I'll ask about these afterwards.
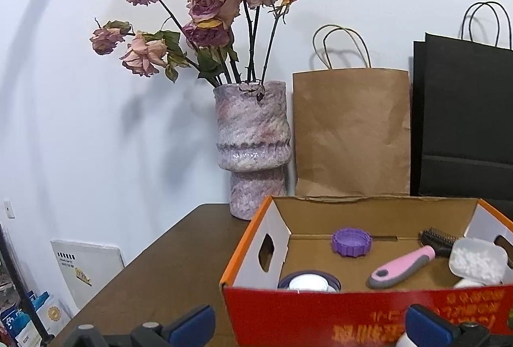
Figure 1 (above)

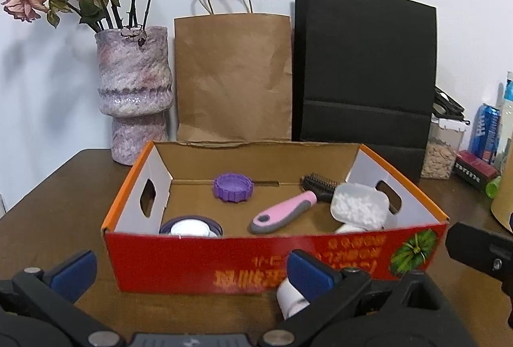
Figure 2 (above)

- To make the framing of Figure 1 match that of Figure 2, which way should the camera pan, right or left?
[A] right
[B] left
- [A]
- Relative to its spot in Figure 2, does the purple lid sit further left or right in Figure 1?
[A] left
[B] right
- [B]
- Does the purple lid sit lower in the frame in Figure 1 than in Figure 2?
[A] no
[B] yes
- [B]
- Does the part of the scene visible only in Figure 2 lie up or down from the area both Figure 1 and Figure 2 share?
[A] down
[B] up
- [A]
